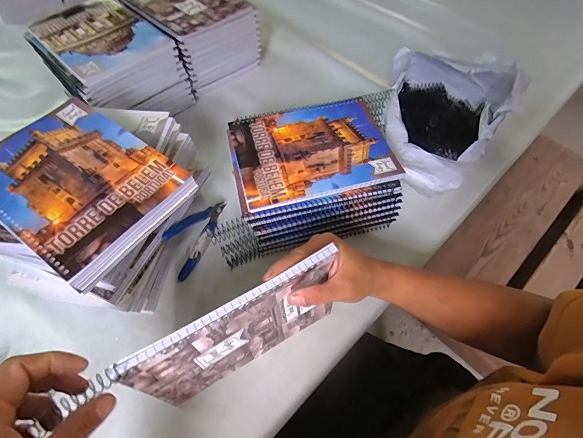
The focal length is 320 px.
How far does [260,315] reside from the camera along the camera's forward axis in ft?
0.985

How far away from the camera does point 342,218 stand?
0.415m

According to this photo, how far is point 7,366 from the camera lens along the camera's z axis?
20.1cm

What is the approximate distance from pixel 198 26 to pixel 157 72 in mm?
98

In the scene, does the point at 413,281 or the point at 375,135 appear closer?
the point at 413,281

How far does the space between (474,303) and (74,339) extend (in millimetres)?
449

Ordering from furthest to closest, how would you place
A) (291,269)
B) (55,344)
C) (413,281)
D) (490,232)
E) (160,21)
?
(490,232) > (160,21) > (55,344) > (413,281) > (291,269)

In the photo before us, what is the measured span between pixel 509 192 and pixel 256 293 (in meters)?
1.317

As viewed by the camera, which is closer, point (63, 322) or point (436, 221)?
point (63, 322)

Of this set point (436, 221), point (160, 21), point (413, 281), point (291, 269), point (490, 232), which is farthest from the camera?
point (490, 232)

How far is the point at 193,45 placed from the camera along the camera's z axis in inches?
20.31

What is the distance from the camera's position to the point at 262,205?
14.70 inches

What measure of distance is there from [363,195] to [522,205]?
1.180 m

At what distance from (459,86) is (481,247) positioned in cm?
79.2

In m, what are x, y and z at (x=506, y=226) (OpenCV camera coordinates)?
(0.757, 0.027, 1.135)

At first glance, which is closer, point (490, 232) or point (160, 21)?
point (160, 21)

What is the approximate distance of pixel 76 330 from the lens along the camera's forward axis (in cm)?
38.6

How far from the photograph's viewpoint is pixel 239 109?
590mm

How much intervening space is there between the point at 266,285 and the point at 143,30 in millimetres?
473

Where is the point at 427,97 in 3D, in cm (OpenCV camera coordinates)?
(23.0, -20.5, 54.4)

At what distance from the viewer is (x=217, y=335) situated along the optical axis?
27.5 cm

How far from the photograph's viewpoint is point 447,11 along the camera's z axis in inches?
30.33

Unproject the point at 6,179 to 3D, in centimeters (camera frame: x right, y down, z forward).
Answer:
(-28.5, -4.0, 32.3)
